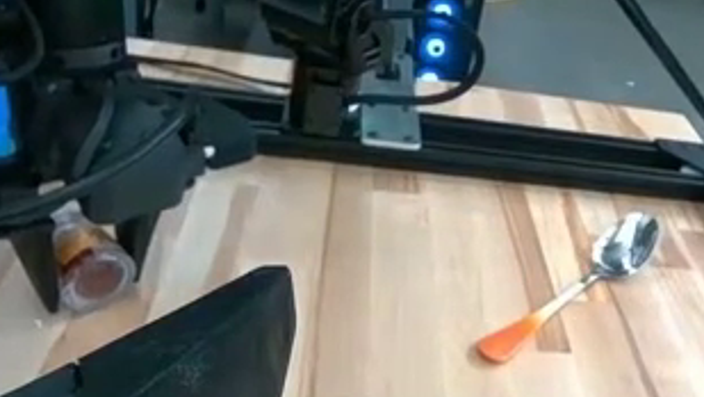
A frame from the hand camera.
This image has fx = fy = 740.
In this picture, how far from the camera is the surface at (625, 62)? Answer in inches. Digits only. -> 128.5
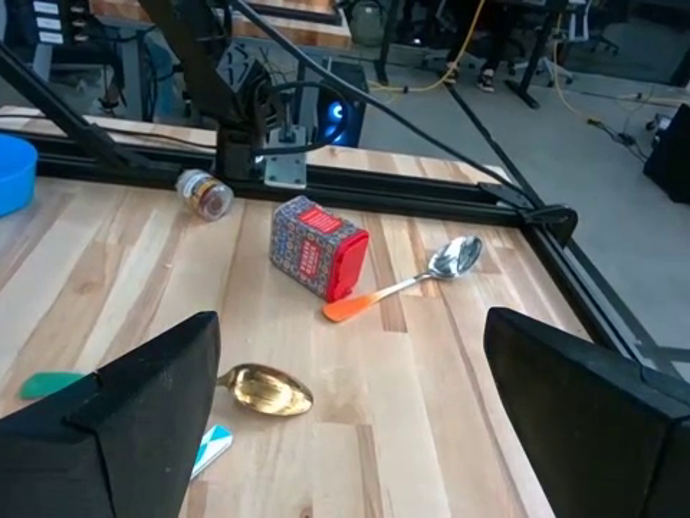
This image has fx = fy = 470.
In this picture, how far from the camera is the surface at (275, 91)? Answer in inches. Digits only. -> 20.0
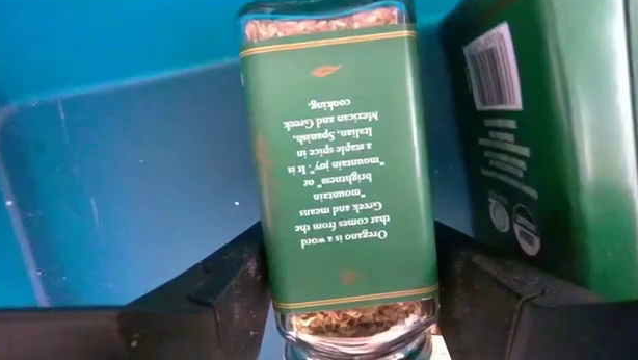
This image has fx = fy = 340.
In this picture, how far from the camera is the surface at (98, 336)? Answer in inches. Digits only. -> 1.4
